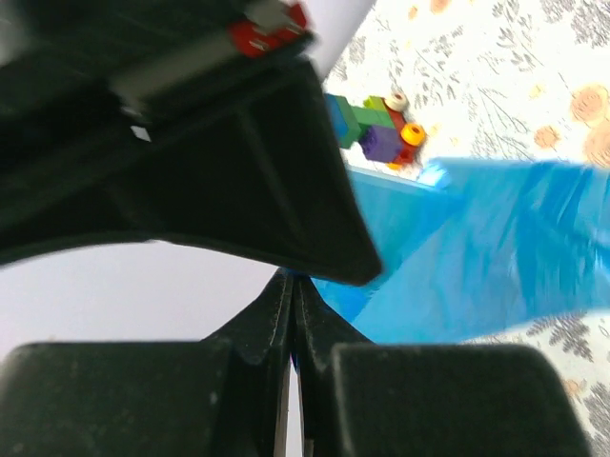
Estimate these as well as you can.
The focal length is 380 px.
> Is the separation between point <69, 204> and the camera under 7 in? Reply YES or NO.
YES.
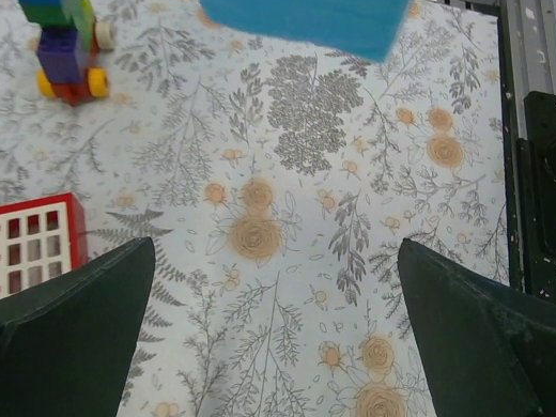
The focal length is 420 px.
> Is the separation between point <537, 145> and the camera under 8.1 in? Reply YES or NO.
NO.
